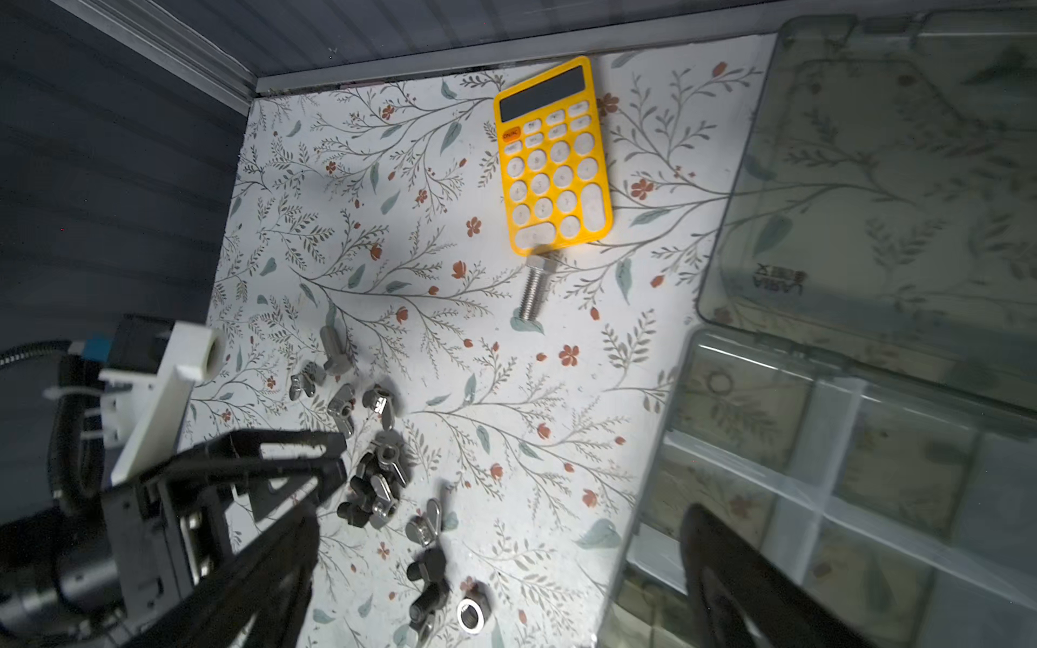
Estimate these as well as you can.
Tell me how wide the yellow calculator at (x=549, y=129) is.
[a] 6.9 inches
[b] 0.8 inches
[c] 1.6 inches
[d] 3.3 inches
[d] 3.3 inches
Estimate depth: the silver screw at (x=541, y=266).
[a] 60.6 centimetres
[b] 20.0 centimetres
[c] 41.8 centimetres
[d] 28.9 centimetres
[d] 28.9 centimetres
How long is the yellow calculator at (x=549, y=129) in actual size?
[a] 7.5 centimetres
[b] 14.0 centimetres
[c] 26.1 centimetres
[b] 14.0 centimetres
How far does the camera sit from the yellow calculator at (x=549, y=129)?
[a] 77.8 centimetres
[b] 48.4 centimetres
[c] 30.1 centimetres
[c] 30.1 centimetres
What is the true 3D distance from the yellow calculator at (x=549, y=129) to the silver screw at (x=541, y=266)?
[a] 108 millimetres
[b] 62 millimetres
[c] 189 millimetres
[a] 108 millimetres
